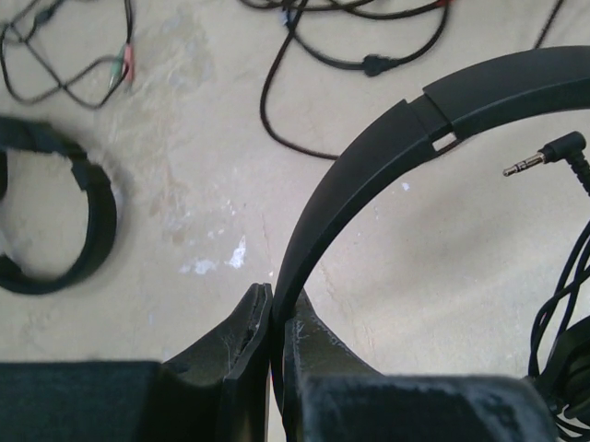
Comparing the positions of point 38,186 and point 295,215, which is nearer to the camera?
point 295,215

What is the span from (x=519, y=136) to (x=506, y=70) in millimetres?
256

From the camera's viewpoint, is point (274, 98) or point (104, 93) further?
point (104, 93)

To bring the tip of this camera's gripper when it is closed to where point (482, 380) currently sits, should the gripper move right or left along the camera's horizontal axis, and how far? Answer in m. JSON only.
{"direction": "right", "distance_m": 0.021}

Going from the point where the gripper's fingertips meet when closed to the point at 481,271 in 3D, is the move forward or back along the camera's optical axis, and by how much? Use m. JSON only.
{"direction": "forward", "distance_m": 0.154}

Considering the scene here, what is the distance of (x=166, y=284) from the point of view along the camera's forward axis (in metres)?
0.375

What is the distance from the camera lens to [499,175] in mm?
300

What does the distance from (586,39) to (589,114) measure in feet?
0.182

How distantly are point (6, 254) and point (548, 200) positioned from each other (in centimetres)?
50.5

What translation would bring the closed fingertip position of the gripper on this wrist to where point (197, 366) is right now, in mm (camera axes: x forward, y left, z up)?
(-77, 12, 0)

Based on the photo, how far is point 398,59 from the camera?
31.6 cm

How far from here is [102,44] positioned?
39.7 cm

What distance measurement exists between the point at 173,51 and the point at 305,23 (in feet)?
0.423

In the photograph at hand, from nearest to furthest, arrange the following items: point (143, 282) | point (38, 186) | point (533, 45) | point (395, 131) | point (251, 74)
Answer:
1. point (395, 131)
2. point (533, 45)
3. point (251, 74)
4. point (143, 282)
5. point (38, 186)

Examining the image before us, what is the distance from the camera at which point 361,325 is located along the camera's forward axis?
12.86 inches

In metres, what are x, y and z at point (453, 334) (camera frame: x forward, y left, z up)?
(0.307, -0.124, -0.089)

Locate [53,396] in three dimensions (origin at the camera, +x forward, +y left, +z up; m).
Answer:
(0.032, 0.019, -0.014)

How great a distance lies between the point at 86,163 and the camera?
0.362 m

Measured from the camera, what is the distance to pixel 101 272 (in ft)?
1.296

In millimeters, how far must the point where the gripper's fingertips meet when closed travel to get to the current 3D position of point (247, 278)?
210

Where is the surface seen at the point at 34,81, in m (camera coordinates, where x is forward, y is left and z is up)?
(0.420, 0.275, 0.148)

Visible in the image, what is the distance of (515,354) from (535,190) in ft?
0.411

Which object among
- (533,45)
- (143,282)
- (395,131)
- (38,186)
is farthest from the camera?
(38,186)

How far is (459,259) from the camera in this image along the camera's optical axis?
1.006ft

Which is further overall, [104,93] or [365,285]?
[104,93]

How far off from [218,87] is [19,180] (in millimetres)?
245

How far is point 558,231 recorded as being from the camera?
0.946 ft
